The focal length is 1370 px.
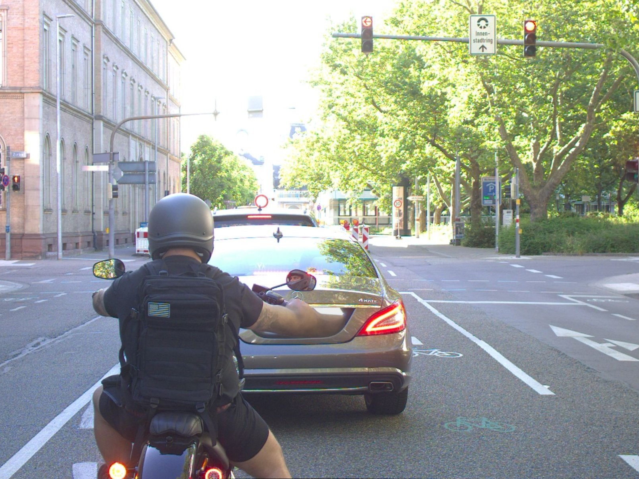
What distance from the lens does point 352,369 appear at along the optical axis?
30.4 feet

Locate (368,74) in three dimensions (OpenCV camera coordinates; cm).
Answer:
(271, -900, 7509)

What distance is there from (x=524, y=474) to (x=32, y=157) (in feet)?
137

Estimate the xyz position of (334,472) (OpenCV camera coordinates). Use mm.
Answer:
(91, 1385, 8178)

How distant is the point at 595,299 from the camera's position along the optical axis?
1043 inches

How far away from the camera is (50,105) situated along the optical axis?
4818 centimetres

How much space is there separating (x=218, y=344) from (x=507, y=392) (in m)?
7.43

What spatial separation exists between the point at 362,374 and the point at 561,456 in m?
1.42

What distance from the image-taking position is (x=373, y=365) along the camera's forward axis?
9.30 metres

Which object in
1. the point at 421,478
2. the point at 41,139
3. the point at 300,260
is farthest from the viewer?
the point at 41,139

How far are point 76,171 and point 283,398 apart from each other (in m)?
45.5

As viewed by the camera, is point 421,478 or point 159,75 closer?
point 421,478

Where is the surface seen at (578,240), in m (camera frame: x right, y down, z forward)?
(10.16, 0.04, 53.65)

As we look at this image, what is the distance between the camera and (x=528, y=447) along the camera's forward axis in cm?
916

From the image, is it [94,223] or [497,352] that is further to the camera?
[94,223]

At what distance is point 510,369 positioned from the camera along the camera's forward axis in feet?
45.3

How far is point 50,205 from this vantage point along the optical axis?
158 feet

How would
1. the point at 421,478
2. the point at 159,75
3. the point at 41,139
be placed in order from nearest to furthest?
the point at 421,478 < the point at 41,139 < the point at 159,75

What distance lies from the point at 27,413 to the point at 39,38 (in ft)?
128

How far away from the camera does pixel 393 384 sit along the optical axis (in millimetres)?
9445

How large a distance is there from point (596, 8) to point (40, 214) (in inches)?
947

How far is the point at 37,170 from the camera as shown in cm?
4825

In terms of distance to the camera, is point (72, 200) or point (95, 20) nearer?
point (72, 200)
